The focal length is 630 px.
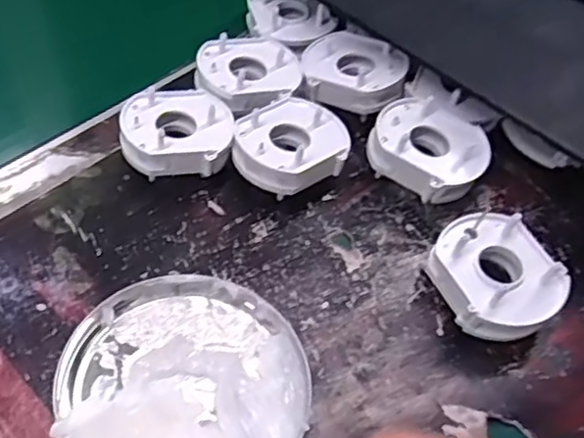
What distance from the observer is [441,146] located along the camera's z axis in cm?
41.8

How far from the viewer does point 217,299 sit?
1.164 ft

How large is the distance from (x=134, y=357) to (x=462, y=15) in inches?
13.27

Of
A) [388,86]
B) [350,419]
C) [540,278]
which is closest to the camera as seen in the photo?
[350,419]

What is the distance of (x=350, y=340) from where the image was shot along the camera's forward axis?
35.1 centimetres

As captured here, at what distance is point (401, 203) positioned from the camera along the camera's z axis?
0.42 m

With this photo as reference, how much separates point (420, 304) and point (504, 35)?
0.702ft

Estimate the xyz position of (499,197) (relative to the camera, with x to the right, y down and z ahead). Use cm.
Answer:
(13.3, -1.3, 43.1)

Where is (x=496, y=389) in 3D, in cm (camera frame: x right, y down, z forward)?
(10.8, 9.2, 34.2)

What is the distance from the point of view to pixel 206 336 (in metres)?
0.34

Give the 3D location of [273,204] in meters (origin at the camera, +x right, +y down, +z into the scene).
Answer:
(-0.012, -0.009, 0.406)

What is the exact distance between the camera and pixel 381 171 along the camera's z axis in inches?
15.96

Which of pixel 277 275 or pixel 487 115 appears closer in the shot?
pixel 277 275

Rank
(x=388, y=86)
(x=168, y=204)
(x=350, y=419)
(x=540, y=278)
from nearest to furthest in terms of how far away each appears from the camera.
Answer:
(x=350, y=419)
(x=540, y=278)
(x=168, y=204)
(x=388, y=86)

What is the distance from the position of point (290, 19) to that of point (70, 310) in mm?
288

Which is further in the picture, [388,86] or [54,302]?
[388,86]

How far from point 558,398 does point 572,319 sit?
0.178 feet

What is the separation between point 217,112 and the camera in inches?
16.08

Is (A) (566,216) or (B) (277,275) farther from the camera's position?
(A) (566,216)

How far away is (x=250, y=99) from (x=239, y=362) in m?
0.18

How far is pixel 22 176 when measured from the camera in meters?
0.40

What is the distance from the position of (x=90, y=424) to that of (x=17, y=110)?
2.752ft

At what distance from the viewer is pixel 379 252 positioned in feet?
1.28
